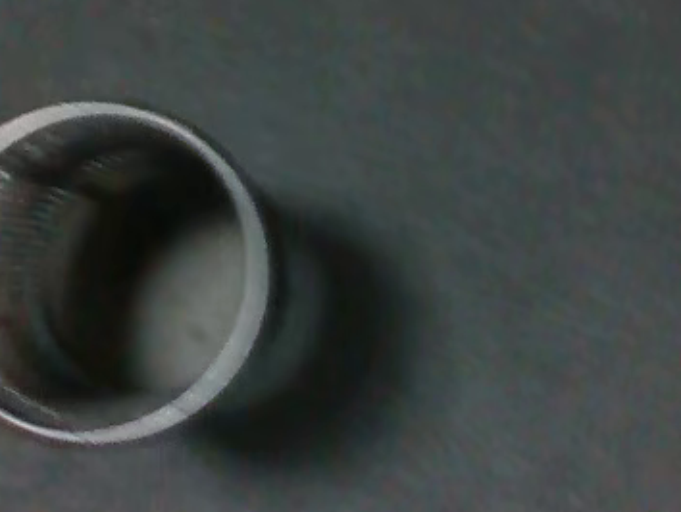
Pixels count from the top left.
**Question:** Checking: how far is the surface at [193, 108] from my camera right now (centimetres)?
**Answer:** 38.7 centimetres

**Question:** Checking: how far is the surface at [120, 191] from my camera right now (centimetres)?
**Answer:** 36.8 centimetres

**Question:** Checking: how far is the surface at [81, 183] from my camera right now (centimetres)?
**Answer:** 34.6 centimetres

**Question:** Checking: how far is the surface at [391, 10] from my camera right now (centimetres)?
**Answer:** 38.6 centimetres

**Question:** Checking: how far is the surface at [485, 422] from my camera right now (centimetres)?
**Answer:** 38.8 centimetres

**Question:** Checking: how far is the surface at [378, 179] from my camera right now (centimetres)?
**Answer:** 38.7 centimetres

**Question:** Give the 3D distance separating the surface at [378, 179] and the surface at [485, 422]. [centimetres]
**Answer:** 8.7 centimetres

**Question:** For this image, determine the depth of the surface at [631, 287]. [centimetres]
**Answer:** 38.7 centimetres

